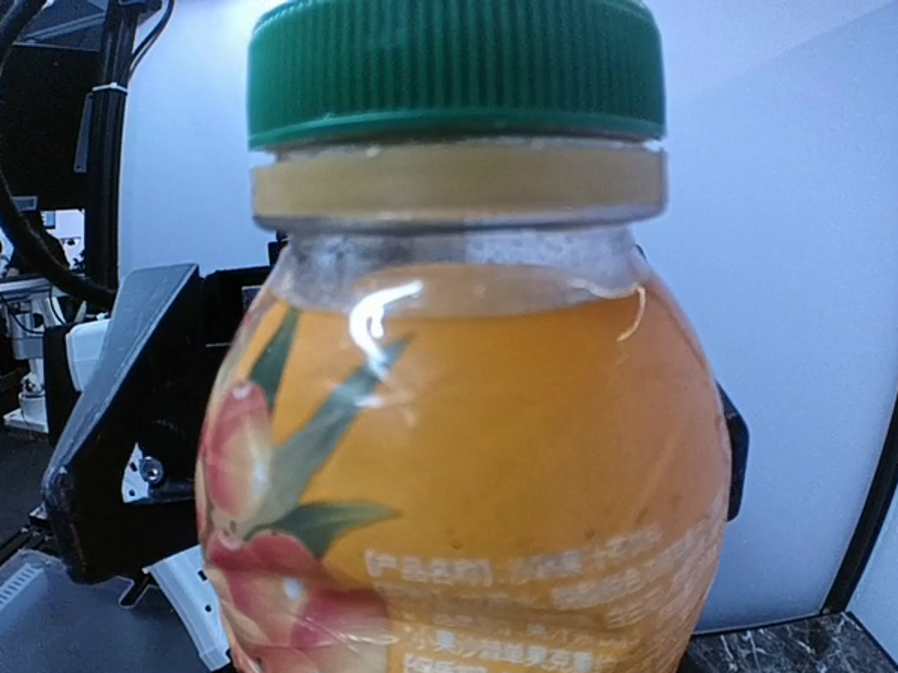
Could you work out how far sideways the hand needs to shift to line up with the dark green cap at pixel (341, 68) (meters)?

left by 0.013

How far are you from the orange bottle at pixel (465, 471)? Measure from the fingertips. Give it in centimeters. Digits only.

6.3

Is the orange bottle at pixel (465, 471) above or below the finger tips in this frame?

above

